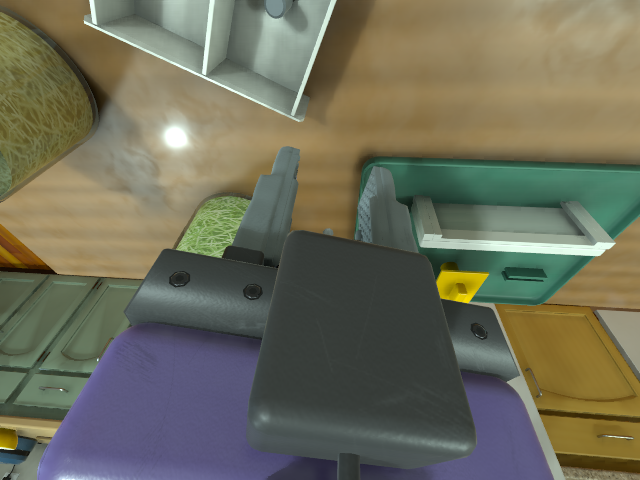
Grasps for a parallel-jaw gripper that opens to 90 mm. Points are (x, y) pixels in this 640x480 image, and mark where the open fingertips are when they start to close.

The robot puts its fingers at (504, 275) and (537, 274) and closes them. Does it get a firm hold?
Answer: No

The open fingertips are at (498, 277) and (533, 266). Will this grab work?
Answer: No

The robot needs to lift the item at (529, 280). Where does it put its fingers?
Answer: [[488, 275], [554, 273]]

